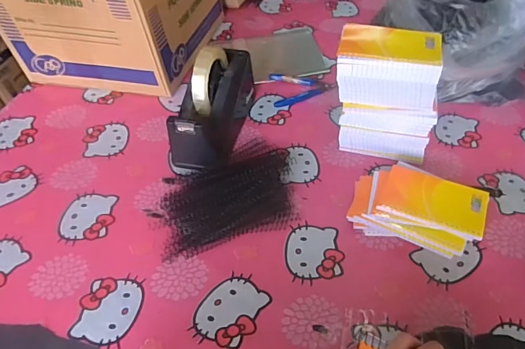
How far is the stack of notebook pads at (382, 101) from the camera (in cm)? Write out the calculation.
Opposite edges: (389, 28), (390, 159)
Actual span ≈ 19.2 cm
Apparent span = sqrt((390 - 389)^2 + (159 - 28)^2) = 131 px
Focal length ≈ 400 px
Depth = focal length * actual span / apparent span = 400 * 19.2 / 131 = 58.6 cm
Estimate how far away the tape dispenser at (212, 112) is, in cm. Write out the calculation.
Opposite edges: (237, 49), (184, 172)
Actual span ≈ 20.6 cm
Apparent span = sqrt((237 - 184)^2 + (172 - 49)^2) = 134 px
Depth = focal length * actual span / apparent span = 400 * 20.6 / 134 = 61.5 cm
